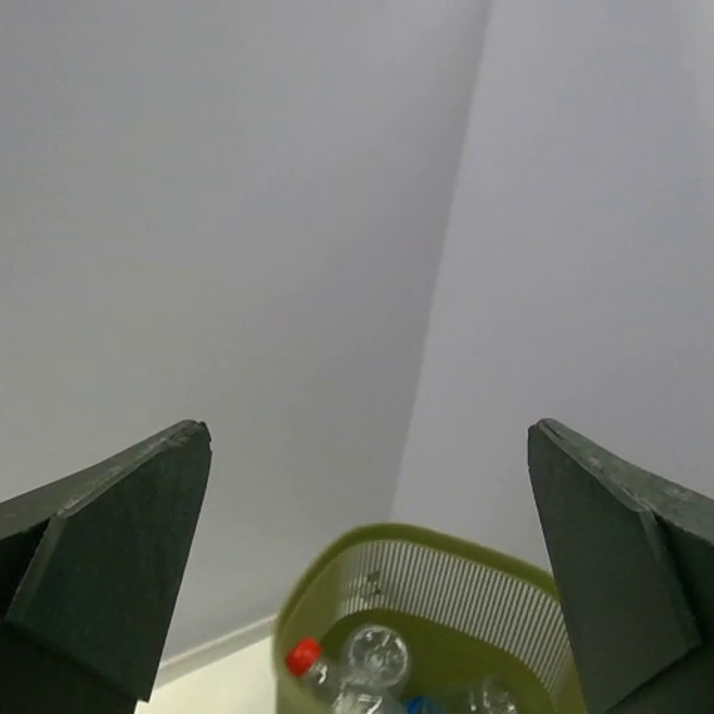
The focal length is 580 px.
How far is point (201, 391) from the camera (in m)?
0.631
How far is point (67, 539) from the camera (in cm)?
8.6
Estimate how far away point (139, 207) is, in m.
0.510
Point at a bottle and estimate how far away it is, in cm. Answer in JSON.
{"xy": [377, 650], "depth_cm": 50.6}
